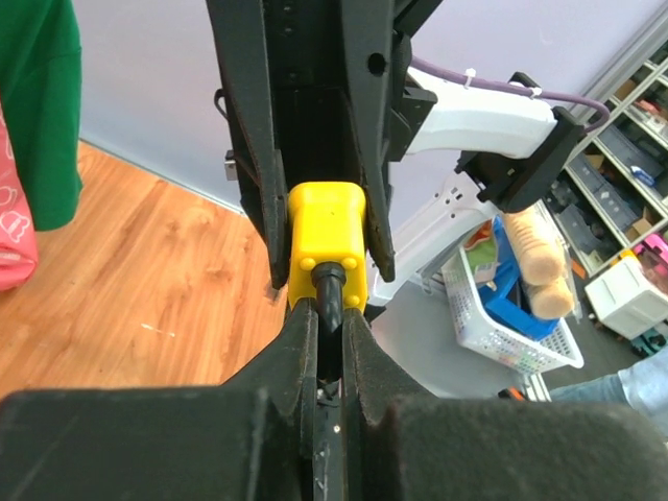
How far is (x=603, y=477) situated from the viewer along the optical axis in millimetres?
31

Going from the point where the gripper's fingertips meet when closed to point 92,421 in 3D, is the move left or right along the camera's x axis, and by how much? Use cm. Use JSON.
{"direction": "left", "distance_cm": 1.7}

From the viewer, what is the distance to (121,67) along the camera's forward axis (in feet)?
2.382

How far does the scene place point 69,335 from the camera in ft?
1.650

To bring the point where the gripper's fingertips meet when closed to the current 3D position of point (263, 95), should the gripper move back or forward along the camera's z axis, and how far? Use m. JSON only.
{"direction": "forward", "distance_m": 0.019}

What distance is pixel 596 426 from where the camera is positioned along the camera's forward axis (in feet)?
0.108

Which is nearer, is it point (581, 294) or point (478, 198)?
point (478, 198)

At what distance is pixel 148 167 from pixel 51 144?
1.435ft

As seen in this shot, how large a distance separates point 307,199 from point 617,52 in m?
0.763

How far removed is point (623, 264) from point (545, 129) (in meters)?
3.547

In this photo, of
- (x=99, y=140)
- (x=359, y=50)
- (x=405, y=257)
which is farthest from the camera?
(x=99, y=140)

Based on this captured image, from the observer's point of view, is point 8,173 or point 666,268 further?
point 666,268

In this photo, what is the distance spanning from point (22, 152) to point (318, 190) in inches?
15.78

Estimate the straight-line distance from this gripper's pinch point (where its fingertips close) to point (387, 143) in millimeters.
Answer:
74

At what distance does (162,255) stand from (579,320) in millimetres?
3327

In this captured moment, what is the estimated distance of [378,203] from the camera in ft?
0.535

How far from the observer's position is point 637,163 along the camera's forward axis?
410.0 cm

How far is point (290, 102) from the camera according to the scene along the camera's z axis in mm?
201

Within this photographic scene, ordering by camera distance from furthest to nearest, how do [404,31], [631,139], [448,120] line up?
[631,139] > [448,120] > [404,31]

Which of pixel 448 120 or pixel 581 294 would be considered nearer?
pixel 448 120

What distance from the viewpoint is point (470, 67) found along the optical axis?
0.708 metres

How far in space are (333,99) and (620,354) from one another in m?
3.748

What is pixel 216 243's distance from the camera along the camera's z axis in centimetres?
72.7

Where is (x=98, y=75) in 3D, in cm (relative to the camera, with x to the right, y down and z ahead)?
(-38.6, -28.7, 73.4)

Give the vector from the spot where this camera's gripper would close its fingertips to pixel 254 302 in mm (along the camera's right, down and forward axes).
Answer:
(-121, 59, 536)

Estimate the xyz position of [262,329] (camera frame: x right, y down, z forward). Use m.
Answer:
(-0.105, 0.115, 0.656)

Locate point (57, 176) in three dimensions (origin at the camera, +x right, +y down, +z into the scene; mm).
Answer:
(-275, -73, 445)
